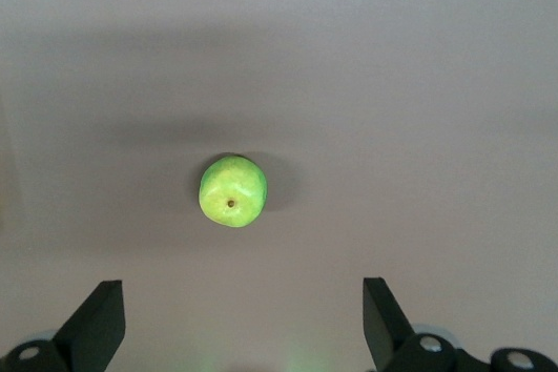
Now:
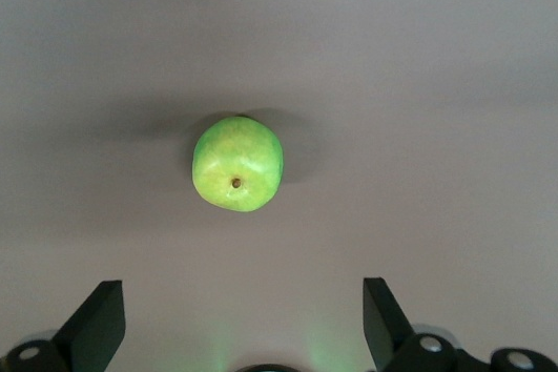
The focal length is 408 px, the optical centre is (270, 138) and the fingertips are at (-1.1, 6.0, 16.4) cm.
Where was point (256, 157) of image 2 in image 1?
[246, 185]
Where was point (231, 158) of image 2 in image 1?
[228, 184]
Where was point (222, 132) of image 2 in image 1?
[222, 166]
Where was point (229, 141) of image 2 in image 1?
[227, 172]
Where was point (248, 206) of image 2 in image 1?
[239, 222]
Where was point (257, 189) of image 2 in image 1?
[246, 209]
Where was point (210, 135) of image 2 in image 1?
[214, 167]
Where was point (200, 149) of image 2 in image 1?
[206, 178]
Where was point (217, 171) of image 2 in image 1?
[217, 193]
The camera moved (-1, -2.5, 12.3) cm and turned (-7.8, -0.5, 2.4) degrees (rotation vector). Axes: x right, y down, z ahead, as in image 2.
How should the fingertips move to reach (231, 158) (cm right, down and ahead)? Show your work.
Match in image 1: (228, 184)
Lens distortion: small
Without the rotation = (228, 184) rotated by (7.8, 0.5, -2.4) degrees = (233, 130)
Parallax in y = 130 - 158 = -28 px
Pixels from centre = 130 - 138 = -8 px
Depth = (focal length · move down - pixels from centre · move ahead) / parallax = (408 · (-2.5) - (-8) · 12.3) / (-28) = (-1020 - (-98.4)) / (-28) = -921.6 / (-28) = 32.9 cm
Right of the camera = (x - centre x) · depth / focal length = (231 - 270) · 32.9 / 408 = -3.1 cm
Down from the camera = (y - centre y) · depth / focal length = (158 - 138) · 32.9 / 408 = 1.6 cm
Offset = (right, down, depth) - fingertips = (-3.1, 1.6, 32.9) - (-1.1, 6.0, 16.4) = (-2.0, -4.4, 16.5) cm
Between the fingers? no
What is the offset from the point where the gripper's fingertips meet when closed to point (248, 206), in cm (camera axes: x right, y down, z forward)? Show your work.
Match in image 1: (239, 222)
Lens distortion: small
Without the rotation = (239, 222) rotated by (7.8, 0.5, -2.4) degrees = (245, 166)
Parallax in y = 166 - 206 = -40 px
Pixels from centre = 166 - 138 = 28 px
Depth = (focal length · move down - pixels from centre · move ahead) / parallax = (408 · (-2.5) - 28 · 12.3) / (-40) = (-1020 - 344.4) / (-40) = -1364.4 / (-40) = 34.1 cm
Right of the camera = (x - centre x) · depth / focal length = (248 - 270) · 34.1 / 408 = -1.8 cm
Down from the camera = (y - centre y) · depth / focal length = (206 - 138) · 34.1 / 408 = 5.7 cm
Offset = (right, down, depth) - fingertips = (-1.8, 5.7, 34.1) - (-1.1, 6.0, 16.4) = (-0.7, -0.3, 17.7) cm
Between the fingers? no
